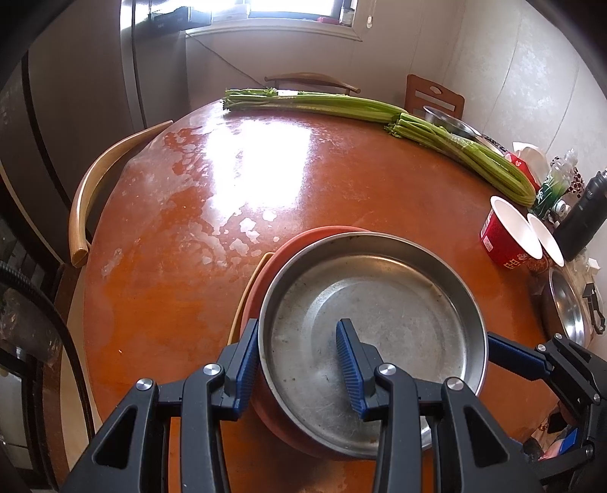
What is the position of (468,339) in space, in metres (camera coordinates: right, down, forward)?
(0.108, 0.048, 0.117)

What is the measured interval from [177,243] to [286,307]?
0.418 ft

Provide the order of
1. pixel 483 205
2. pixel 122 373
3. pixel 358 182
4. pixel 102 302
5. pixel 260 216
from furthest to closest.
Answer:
pixel 483 205
pixel 358 182
pixel 260 216
pixel 102 302
pixel 122 373

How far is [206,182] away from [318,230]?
160 mm

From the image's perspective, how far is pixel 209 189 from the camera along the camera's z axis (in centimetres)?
23.6

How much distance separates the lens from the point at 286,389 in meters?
0.106

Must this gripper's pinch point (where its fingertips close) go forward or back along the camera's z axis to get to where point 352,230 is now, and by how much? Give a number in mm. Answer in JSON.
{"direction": "forward", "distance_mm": 48}

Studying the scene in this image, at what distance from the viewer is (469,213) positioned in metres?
0.285

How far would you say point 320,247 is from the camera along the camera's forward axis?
13.8 centimetres

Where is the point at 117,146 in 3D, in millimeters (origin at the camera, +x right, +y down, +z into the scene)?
(-422, -272, 357)

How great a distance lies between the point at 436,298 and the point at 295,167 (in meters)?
0.226

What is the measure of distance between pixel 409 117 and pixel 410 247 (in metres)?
0.430

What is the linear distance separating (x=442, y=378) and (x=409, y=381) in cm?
6.9

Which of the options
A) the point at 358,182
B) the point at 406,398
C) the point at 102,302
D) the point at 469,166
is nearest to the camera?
the point at 406,398

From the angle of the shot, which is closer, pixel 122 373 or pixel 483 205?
pixel 122 373

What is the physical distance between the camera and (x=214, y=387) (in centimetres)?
7.1

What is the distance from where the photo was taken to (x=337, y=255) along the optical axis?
5.78 inches

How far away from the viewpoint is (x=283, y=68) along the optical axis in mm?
889

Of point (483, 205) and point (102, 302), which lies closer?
point (102, 302)

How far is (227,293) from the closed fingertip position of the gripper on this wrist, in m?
0.069

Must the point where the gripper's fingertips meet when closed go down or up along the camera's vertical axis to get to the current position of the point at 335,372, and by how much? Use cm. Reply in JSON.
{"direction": "down", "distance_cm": 2.3}

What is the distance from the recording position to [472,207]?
11.75 inches

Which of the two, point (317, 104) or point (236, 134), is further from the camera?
point (317, 104)

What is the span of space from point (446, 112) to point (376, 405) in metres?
1.499

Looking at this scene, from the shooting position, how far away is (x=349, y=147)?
0.336 metres

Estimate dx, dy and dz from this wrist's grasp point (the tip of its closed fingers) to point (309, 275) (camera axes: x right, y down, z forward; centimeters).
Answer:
(0.5, -2.9, 0.9)

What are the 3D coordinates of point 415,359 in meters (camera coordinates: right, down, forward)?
(0.069, 0.057, 0.121)
